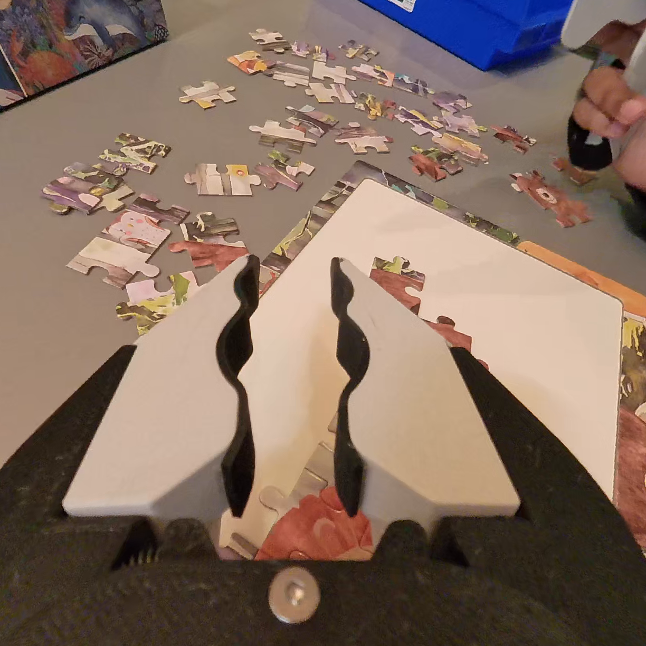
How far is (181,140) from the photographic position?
28.4 centimetres

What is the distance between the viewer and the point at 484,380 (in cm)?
8.9

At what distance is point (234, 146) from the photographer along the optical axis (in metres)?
0.292

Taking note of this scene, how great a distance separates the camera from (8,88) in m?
0.257

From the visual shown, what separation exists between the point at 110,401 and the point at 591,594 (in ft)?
0.262

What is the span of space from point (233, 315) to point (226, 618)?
0.066 metres

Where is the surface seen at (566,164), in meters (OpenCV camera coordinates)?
(0.210, -0.140, 0.377)

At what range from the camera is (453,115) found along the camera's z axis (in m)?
0.386

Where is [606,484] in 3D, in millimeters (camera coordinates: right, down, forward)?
(128, 72, 205)

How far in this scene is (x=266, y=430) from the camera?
0.598 feet

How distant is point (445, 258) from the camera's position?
271 mm

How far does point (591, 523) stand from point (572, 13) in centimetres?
30.4

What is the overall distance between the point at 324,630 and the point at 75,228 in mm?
235

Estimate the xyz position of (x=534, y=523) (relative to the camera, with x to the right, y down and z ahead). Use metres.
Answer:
(0.030, 0.029, 0.065)

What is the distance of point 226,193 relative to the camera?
26.2 cm

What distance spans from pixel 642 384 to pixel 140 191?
307 mm

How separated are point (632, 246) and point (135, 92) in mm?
386

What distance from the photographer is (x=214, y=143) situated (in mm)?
289
